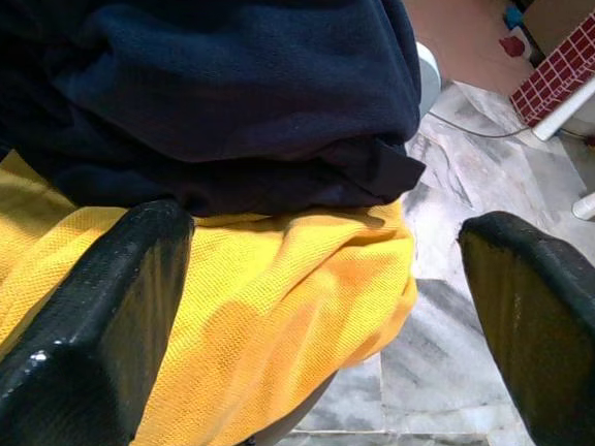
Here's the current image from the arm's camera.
Query: The point at (372, 193) is how far from the camera?
Result: approx. 201mm
Query: The point at (522, 395) is how far from the camera?
Result: approx. 78mm
Query: The point at (371, 279) is how far from the camera?
Result: approx. 190mm
